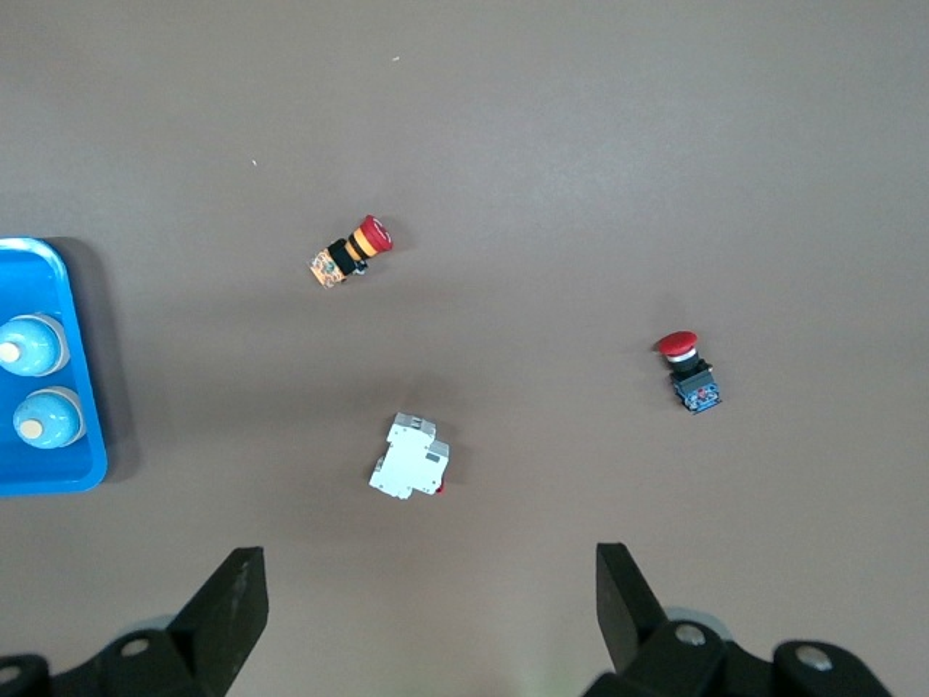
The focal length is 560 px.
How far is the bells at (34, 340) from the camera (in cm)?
56.0
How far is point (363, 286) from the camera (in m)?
0.567
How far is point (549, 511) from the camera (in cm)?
61.9
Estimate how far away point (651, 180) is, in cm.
54.0
